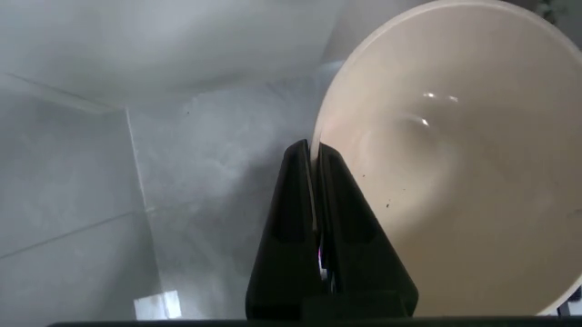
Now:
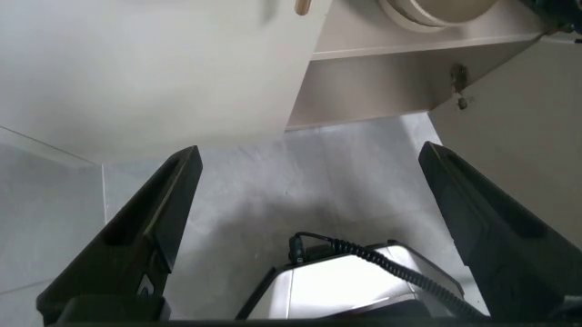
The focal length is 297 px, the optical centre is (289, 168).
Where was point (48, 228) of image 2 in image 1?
[78, 176]
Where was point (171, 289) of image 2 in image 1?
[206, 231]
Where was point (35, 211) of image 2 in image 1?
[62, 160]
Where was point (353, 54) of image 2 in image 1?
out of view
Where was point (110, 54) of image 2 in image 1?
out of view
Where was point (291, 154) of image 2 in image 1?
[325, 90]
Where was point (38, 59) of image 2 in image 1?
out of view
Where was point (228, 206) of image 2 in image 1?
[258, 149]
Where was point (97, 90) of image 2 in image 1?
[91, 20]
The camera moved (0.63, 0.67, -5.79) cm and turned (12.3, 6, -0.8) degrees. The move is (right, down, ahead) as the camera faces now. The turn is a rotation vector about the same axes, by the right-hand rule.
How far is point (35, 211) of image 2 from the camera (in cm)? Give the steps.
Same point in image 1: (62, 160)
Lens distortion: small
Without the rotation = (62, 160) rotated by (-12.3, -6, 0.8) degrees = (3, 223)
Shift in x = 3 - 35 = -32 px
Pixels from centre = 3 - 289 = -286 px
Depth = (focal length * move right - pixels from centre * move ahead) / shift = (297 * 0.63 - (-286) * (-5.79)) / (-32) = (187.11 - 1655.94) / (-32) = -1468.83 / (-32) = 45.9 cm
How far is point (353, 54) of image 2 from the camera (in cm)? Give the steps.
Same point in image 1: out of view, so can't triangulate
Estimated depth ~ 39.1 cm
